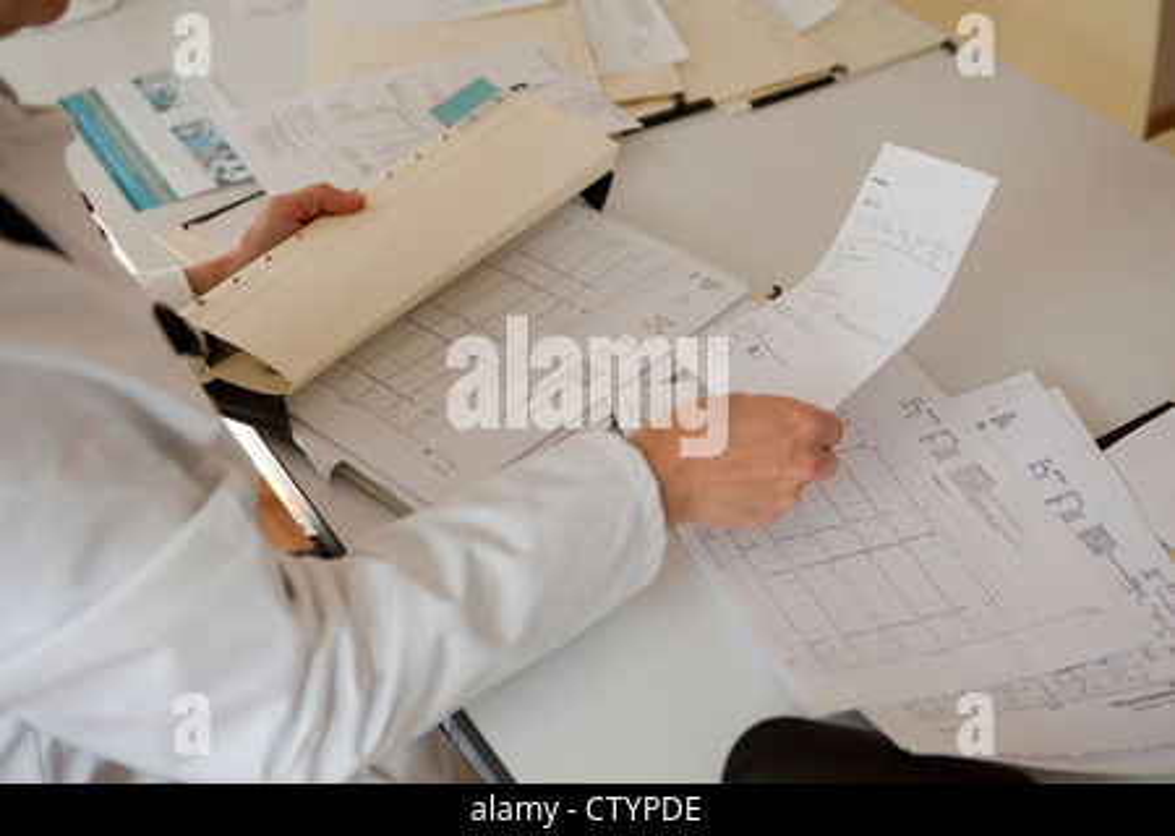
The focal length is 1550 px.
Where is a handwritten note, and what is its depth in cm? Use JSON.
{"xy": [865, 283], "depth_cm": 83.7}
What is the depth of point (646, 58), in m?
1.145
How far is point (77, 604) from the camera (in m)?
0.642
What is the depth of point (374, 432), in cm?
84.5
